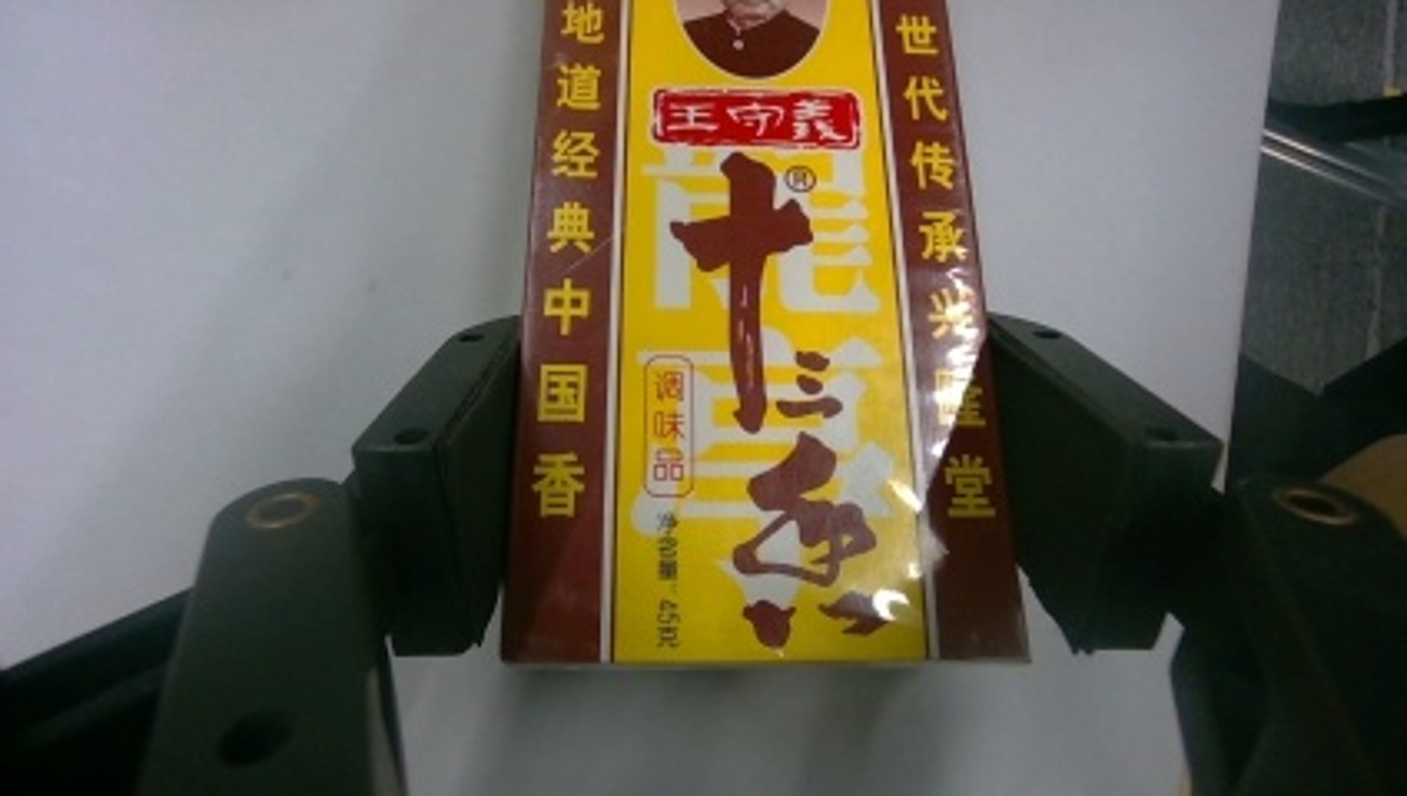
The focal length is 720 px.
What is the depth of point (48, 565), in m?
0.10
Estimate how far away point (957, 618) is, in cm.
7.5
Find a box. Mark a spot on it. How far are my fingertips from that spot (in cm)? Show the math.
Where the fingertips would meet: pixel (735, 368), depth ≈ 10.8 cm
Box: pixel (758, 489), depth ≈ 7.7 cm
Ahead = object depth - fingertip depth = 7.7 - 10.8 = -3.1 cm
Right of the fingertips ≈ 0.1 cm
Down from the fingertips ≈ 1.4 cm
Total distance = sqrt(ahead^2 + right^2 + down^2) = sqrt((-3.1)^2 + 0.1^2 + 1.4^2) = 3.4 cm
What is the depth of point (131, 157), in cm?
11.3
